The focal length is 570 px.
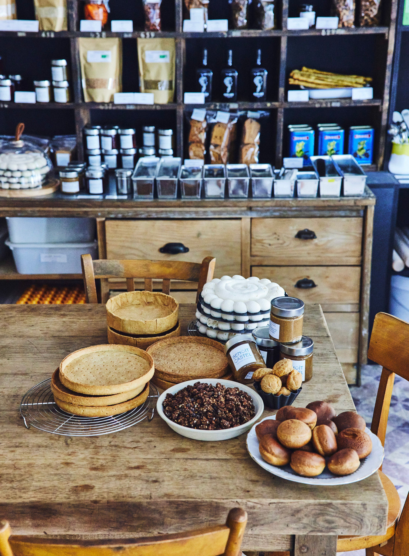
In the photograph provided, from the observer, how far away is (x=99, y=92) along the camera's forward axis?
279 centimetres

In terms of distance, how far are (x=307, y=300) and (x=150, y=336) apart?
1.34m

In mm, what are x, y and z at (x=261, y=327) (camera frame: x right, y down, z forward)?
(153, 133, 1528)

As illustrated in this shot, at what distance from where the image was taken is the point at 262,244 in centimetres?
266

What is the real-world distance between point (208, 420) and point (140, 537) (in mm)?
395

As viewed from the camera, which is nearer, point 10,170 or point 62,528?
point 62,528

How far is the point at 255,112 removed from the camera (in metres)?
2.95

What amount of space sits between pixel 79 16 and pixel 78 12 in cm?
2

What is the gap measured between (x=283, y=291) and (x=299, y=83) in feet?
5.16

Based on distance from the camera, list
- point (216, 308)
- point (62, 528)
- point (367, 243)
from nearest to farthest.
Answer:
point (62, 528) < point (216, 308) < point (367, 243)

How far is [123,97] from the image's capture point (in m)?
2.78

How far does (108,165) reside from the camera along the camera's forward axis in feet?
9.68

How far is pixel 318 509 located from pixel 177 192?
1.92m

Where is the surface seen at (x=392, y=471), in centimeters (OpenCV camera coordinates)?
(73, 75, 220)

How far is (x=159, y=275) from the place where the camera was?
2027 mm

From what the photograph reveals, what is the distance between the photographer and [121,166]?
2.99 meters

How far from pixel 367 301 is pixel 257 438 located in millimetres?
1736

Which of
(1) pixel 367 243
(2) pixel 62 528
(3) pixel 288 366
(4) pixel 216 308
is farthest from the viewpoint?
(1) pixel 367 243

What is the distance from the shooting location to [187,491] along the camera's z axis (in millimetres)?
1045

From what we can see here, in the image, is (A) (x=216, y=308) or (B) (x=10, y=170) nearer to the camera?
(A) (x=216, y=308)

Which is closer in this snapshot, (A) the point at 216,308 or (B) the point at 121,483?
(B) the point at 121,483

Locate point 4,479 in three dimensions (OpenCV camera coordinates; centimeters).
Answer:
(-38, 39, 108)

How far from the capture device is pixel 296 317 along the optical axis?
136cm
